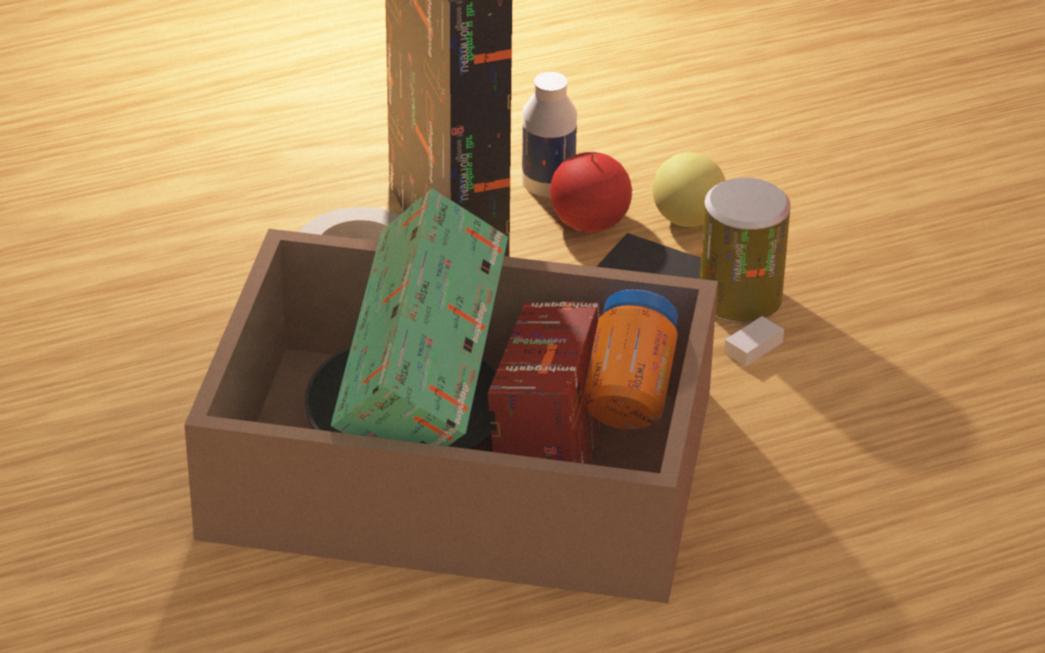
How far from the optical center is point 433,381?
81.94 inches

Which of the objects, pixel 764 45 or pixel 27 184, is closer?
pixel 27 184

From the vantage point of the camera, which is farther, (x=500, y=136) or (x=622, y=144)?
(x=622, y=144)

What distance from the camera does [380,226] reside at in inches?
97.29

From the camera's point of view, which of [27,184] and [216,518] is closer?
[216,518]

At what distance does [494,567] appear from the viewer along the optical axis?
6.989 ft

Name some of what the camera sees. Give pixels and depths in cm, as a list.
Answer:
- block (753,341): 235.5 cm
- box (546,384): 211.9 cm

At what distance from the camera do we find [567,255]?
2.474 meters

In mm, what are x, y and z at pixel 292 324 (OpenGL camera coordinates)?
(-197, 2, -2340)

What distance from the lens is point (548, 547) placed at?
82.95 inches

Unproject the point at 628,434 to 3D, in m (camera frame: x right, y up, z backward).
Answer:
(0.088, -0.090, -2.274)

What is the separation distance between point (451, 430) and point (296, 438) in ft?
0.389

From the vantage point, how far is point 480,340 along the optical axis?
84.04 inches

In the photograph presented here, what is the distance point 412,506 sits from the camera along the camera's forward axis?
210.6 centimetres

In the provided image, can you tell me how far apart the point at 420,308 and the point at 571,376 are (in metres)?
0.130

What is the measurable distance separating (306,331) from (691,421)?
0.388 m

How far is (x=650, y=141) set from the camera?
2.619 meters

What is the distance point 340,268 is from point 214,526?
263 mm
